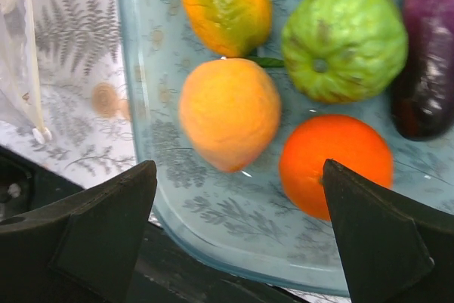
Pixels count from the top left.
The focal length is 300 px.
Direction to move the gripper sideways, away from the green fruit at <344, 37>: left.
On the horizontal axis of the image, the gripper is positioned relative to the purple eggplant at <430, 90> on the left.
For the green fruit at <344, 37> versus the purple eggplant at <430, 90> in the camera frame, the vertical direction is up.
